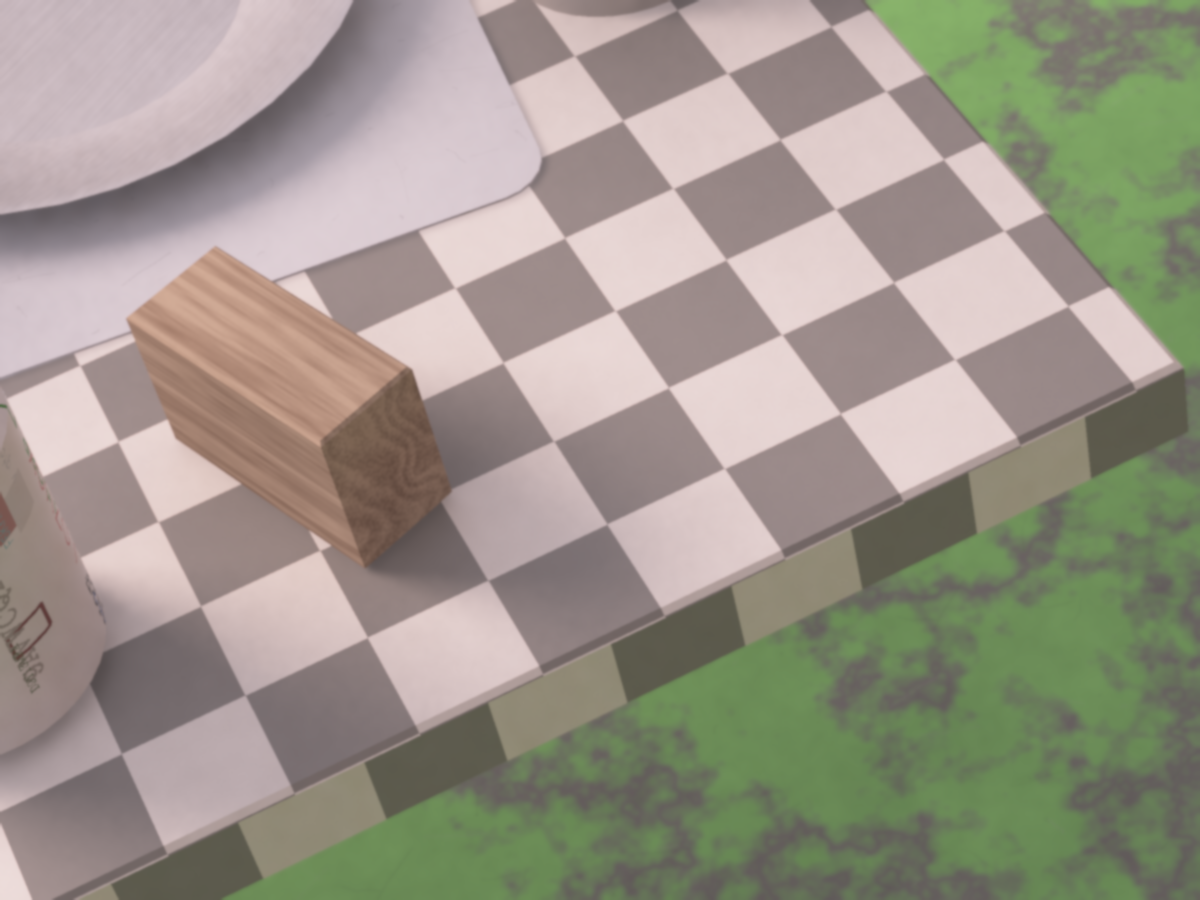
(1) If you measured straight from the point at x=280, y=401 to the block at x=291, y=405 with a ruler, what would you get?
Solution: About 0.004 m.
(2) In this picture, how far from the camera is the block at x=291, y=405?
Solution: About 0.824 m.
(3) What is the direct line distance between the point at x=283, y=473 and the point at x=642, y=791?
Solution: About 0.782 m.
(4) What's the distance from my viewpoint to the point at x=49, y=172?
Solution: About 0.958 m.
(5) How far does the point at x=796, y=894 sit from the point at x=49, y=172?
Solution: About 0.708 m.
(6) Measure how far the point at x=7, y=658 and the point at x=26, y=8 are from each other.
Solution: About 0.294 m.
(7) Quick one: depth of the point at x=26, y=8?
Solution: About 1.025 m.
